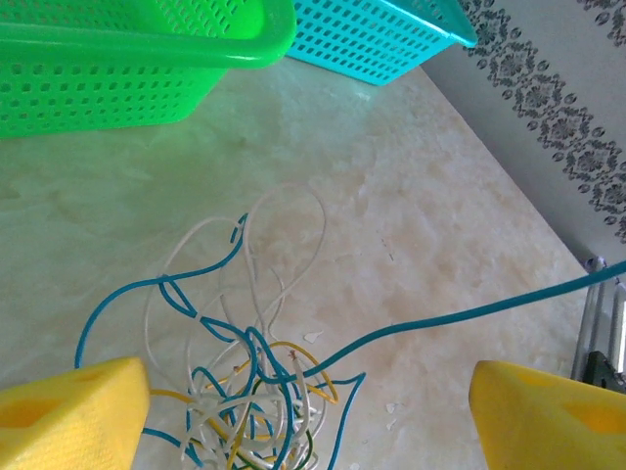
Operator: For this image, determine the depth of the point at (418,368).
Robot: 0.283 m.
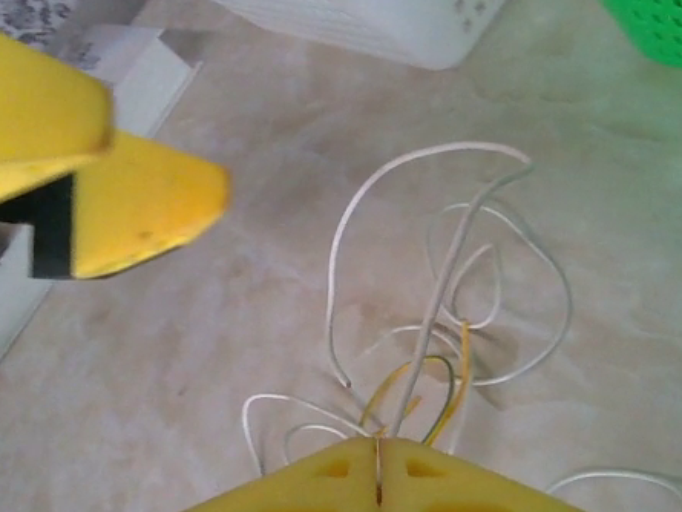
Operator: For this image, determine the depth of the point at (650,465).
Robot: 0.171 m.
